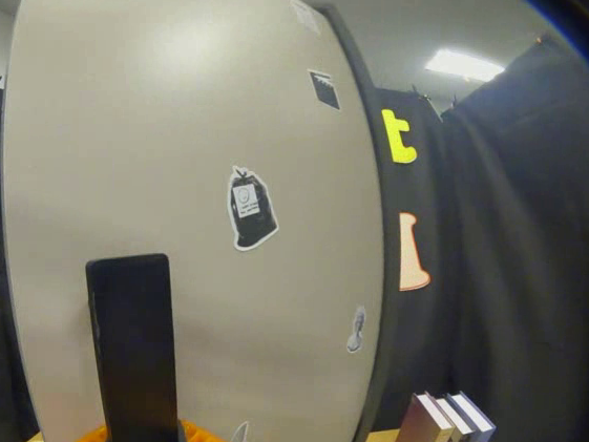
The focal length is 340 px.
Prompt: Is the camera more than 200 centimetres away from point (413,99)? Reply YES or NO.
Response: NO

Prompt: camera to point (382,103) distance pls
I need it in centimeters.
Response: about 144 centimetres

Prompt: please estimate depth for point (4,345)
I need it in centimeters.
Response: about 73 centimetres

Prompt: Tell me the distance from the camera to point (416,292). I need it in centimeters.
Response: about 122 centimetres

Prompt: the depth at point (415,246) in centimeters?
Response: about 127 centimetres

Prompt: For the log: distance between point (416,292) and point (382,103) in centimeters?
Response: about 89 centimetres

Prompt: Which is closer to where the photo was taken from, point (0,323) or point (405,397)?
Response: point (0,323)

